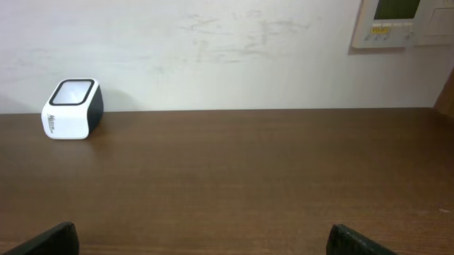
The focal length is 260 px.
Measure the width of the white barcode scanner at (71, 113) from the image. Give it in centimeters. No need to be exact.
Approximately 11 centimeters.

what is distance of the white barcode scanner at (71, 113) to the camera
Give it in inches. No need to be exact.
19 inches from the camera.

